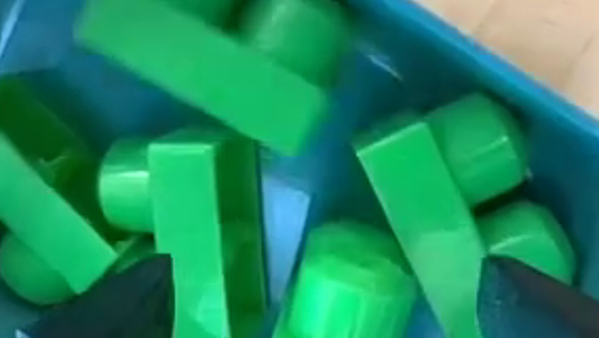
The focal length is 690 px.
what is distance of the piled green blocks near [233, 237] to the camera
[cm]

The depth is 18.0 cm.

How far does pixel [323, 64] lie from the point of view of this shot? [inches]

Estimated at 6.6 in.

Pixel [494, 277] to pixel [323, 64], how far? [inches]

The distance is about 3.2 in.

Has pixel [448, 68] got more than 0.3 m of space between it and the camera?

no

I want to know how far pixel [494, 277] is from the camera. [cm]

About 10.2 cm from the camera.

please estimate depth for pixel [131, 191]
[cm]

The camera is 18.1 cm from pixel [131, 191].

